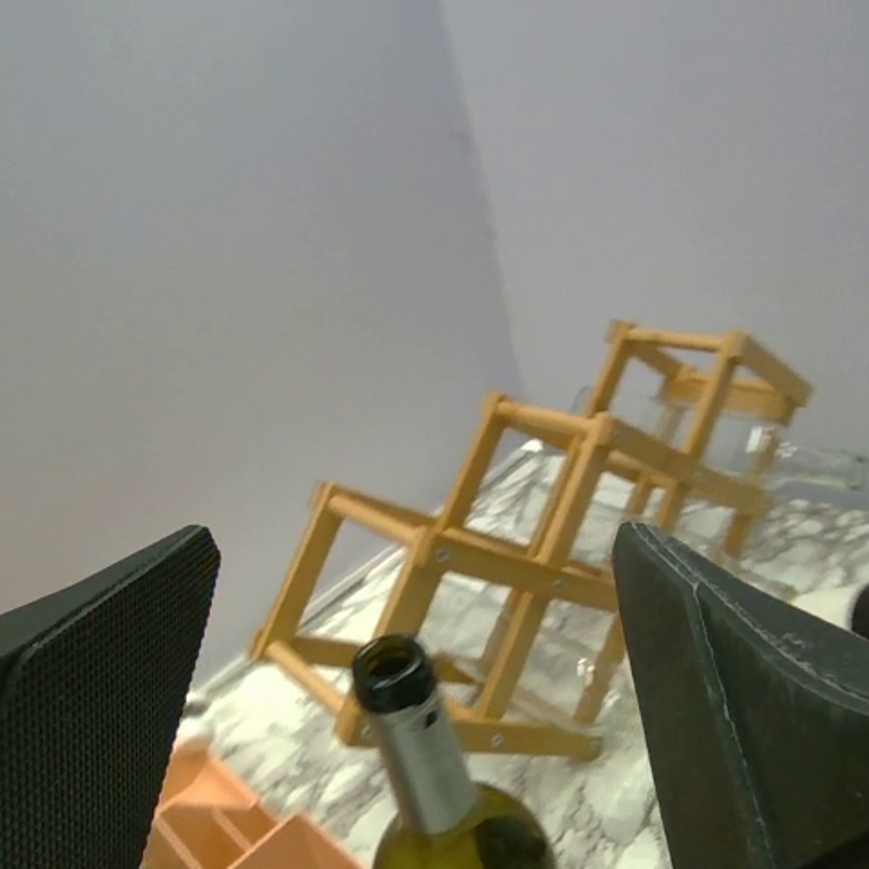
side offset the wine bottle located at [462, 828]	0.01 metres right.
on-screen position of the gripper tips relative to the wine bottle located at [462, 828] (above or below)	Above.
